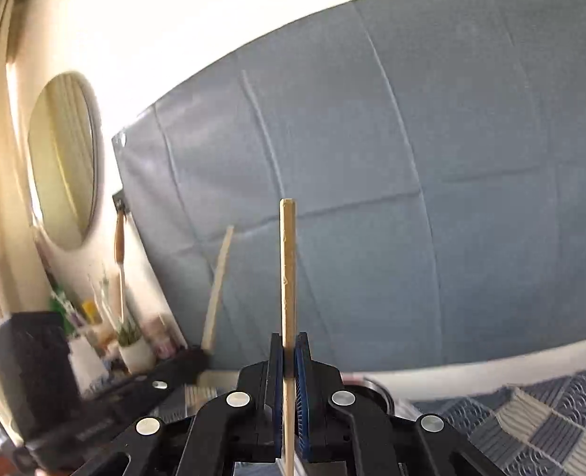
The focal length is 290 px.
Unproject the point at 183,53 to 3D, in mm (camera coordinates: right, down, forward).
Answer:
(-197, -354, 438)

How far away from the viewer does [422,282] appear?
1.305 feet

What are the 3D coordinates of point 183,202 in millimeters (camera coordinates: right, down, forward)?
(-208, -72, 530)

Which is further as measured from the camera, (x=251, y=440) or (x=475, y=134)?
(x=475, y=134)

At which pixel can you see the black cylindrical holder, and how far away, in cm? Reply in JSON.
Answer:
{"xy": [371, 387], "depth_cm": 25.7}

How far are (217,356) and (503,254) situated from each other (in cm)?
62.3

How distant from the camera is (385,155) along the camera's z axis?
1.225 ft

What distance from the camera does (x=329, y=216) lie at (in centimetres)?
42.9

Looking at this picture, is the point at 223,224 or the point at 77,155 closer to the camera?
the point at 223,224

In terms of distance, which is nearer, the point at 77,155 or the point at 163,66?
the point at 163,66

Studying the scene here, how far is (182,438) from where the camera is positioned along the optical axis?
0.063m

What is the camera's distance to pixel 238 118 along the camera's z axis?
44.0cm

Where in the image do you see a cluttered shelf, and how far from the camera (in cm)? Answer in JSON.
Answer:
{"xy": [128, 348], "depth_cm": 56.2}

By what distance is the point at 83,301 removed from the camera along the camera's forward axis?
2.643 ft

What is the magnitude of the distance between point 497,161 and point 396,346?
13.07 inches

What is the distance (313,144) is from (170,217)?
32.7cm

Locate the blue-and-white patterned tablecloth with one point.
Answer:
(566, 433)

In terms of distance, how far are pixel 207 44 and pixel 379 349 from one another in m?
0.615

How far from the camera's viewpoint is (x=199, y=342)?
2.098 ft

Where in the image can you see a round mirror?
[66, 160]

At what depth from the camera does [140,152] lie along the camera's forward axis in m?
0.541
